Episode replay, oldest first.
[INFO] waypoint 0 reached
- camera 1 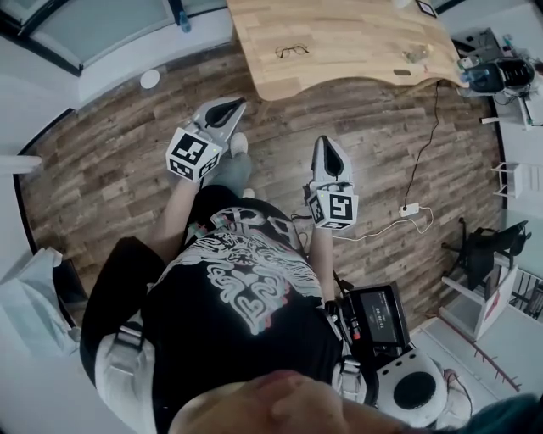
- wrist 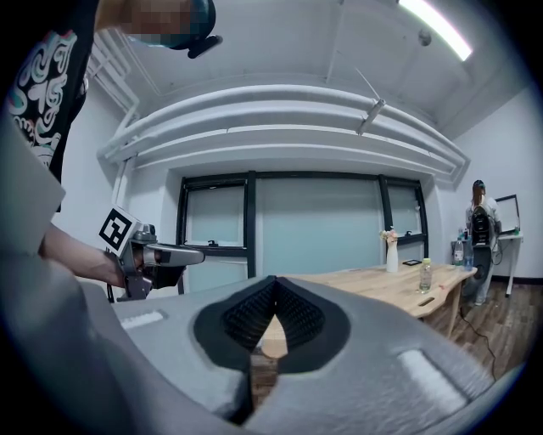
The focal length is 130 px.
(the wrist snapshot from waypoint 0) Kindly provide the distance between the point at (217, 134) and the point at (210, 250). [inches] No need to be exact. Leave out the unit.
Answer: 49
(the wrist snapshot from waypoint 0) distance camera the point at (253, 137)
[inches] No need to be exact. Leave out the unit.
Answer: 46
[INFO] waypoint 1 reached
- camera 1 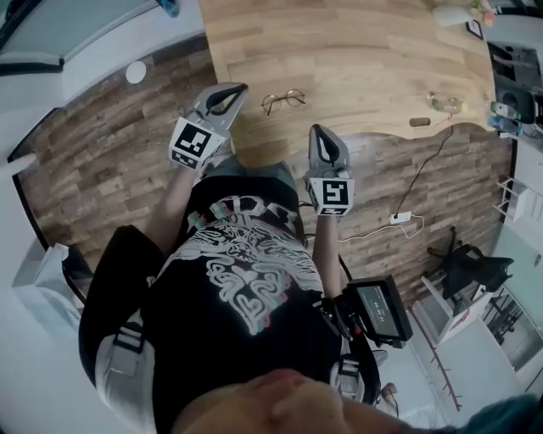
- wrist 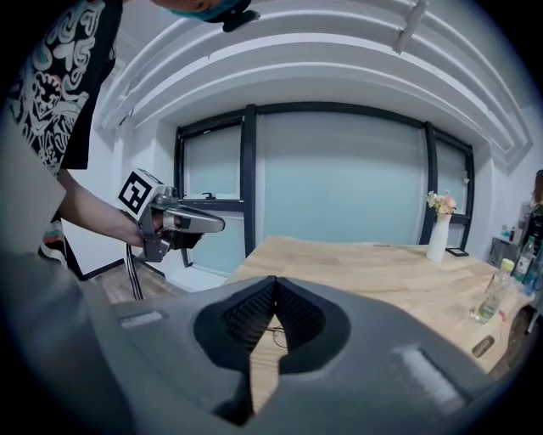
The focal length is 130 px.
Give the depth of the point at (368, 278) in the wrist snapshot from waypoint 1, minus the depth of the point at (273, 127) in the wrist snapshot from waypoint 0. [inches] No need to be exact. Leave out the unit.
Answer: -28
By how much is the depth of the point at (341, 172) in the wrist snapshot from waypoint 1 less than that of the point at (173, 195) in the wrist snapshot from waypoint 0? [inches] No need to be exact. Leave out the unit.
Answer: 13
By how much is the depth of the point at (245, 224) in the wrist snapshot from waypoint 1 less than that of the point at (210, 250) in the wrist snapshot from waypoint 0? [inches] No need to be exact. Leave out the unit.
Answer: 9
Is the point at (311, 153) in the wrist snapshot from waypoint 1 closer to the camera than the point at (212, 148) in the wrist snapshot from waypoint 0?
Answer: yes
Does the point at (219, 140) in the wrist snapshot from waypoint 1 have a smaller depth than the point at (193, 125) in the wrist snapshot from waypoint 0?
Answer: no
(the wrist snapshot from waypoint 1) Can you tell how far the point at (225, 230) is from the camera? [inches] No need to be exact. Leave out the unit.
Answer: 51
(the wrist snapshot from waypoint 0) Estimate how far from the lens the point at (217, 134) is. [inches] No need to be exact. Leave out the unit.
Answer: 42
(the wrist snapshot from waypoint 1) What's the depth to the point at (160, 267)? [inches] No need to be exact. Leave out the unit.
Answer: 47
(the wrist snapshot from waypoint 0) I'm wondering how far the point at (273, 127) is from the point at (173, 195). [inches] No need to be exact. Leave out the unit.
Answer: 53
